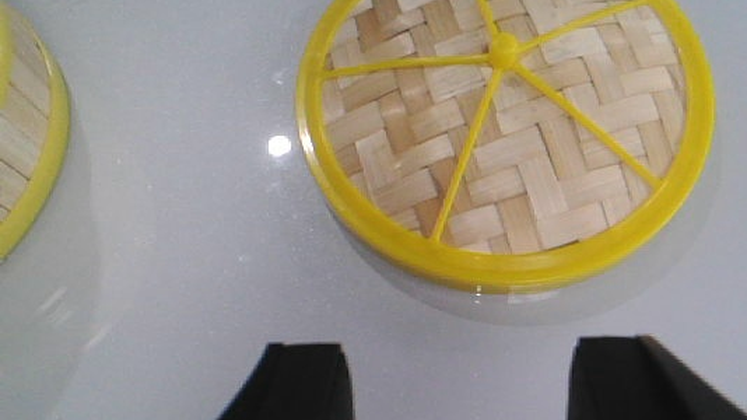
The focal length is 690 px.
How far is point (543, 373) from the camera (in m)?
0.32
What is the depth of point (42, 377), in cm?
32.7
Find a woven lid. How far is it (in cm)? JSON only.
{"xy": [505, 88], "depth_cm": 34.3}
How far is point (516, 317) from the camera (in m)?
0.33
